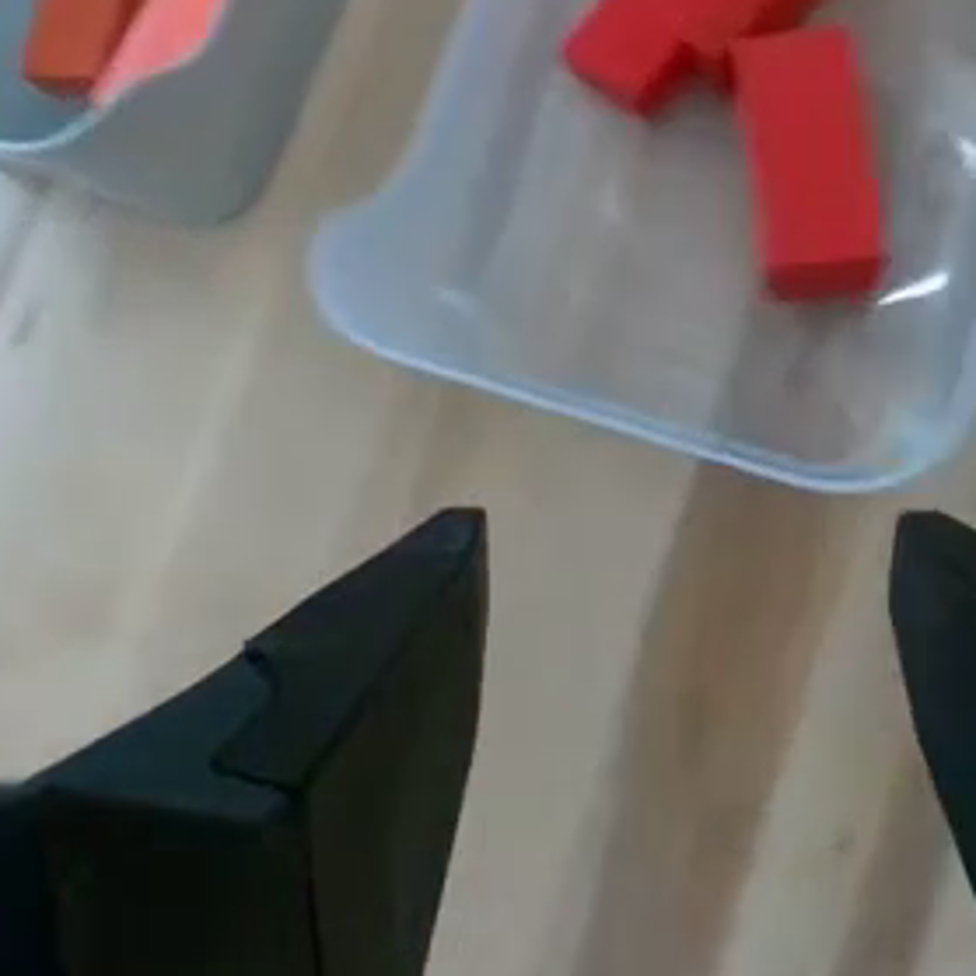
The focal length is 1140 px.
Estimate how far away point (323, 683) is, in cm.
7.0
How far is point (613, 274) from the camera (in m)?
0.316
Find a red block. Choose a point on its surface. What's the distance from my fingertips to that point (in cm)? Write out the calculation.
Where the fingertips would meet: at (711, 569), depth ≈ 11.0 cm
Red block: at (802, 113), depth ≈ 27.9 cm
Ahead = object depth − fingertip depth = 27.9 − 11.0 = 16.9 cm
Right of the fingertips ≈ 3.8 cm
Down from the fingertips ≈ -8.2 cm
Straight-line distance = √(ahead² + right² + down²) = √(16.9² + 3.8² + (-8.2)²) = 19.2 cm
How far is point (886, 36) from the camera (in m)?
0.314
